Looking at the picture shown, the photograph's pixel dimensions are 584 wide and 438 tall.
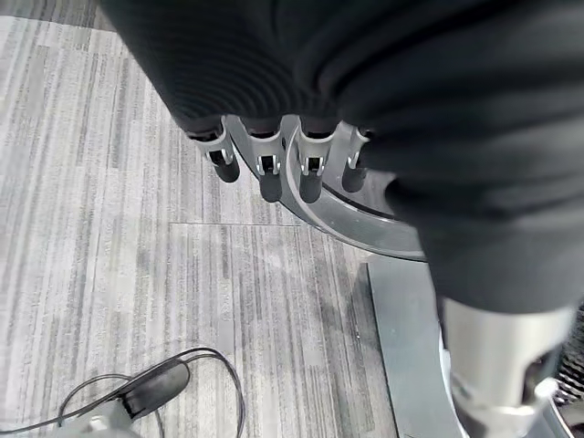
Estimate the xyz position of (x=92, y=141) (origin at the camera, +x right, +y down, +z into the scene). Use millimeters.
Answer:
(-434, -198, 601)

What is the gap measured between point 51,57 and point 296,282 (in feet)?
2.414

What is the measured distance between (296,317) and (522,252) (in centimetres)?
59.6

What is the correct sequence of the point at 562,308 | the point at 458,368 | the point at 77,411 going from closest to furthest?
1. the point at 562,308
2. the point at 458,368
3. the point at 77,411

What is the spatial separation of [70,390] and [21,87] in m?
0.614

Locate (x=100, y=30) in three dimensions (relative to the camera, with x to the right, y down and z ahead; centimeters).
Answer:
(-46.9, -48.8, 67.1)

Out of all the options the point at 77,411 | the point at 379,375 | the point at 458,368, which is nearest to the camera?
the point at 458,368

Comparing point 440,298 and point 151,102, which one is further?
point 151,102

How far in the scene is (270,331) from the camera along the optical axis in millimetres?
601

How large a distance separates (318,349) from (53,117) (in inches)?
29.24

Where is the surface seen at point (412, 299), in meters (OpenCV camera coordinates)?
(0.219, 0.123, 0.548)

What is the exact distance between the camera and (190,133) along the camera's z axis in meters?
0.109

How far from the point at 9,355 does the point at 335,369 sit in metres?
0.587

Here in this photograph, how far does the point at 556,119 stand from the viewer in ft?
0.150

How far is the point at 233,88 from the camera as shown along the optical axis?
7.4 centimetres

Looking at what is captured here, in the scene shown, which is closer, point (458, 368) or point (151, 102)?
point (458, 368)

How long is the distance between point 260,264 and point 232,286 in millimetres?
77

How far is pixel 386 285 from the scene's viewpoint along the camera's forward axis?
2.071 ft

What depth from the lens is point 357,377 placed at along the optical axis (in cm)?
62.5

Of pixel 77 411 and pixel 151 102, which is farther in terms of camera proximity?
pixel 151 102

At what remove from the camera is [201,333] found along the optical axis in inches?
22.08

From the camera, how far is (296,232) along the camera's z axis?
0.680 m

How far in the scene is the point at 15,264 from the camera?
0.504 metres
